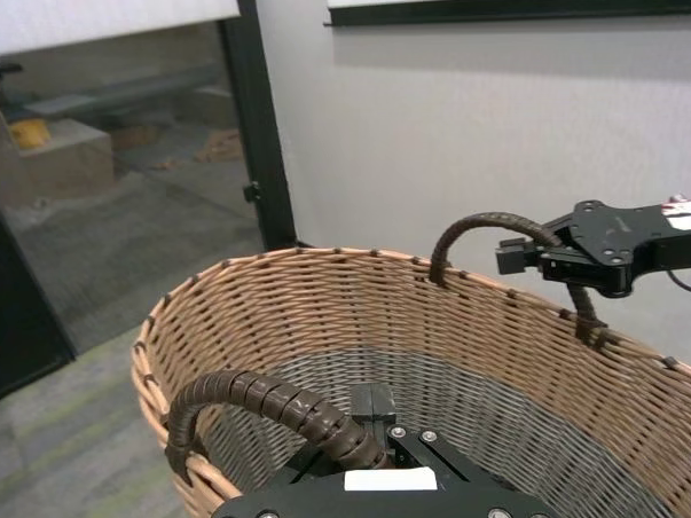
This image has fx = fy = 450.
(1) What is the distance between the camera and the spot at (31,242)? I need it in feet.
Solution: 4.9
(2) For this image, is the spot at (586,88) less than 8 ft away from the camera? Write 1 for yes and 0 for no.
Solution: 1
(3) the depth at the spot at (356,100)? I need it in feet.
Solution: 5.0
(4) Tell me how far into the scene the spot at (21,108) sits, measured from the camera. I need it in feet.
Solution: 4.4
(5) How far off is the spot at (167,244) from whoever took this picture? I need it in feet.
Solution: 6.0
